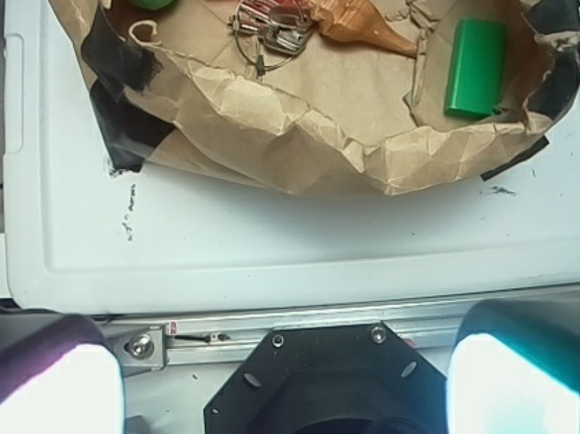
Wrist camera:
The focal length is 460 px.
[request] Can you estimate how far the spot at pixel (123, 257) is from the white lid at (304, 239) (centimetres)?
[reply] 11.3 cm
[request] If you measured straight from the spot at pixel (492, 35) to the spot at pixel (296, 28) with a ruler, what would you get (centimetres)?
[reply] 12.2 cm
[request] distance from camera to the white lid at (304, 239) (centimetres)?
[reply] 28.1 cm
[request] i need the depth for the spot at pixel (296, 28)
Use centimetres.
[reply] 27.9 cm
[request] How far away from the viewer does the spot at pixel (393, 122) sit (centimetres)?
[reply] 28.5 cm
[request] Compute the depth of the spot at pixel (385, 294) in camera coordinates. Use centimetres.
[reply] 28.3 cm
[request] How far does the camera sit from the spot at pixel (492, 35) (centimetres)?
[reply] 27.3 cm
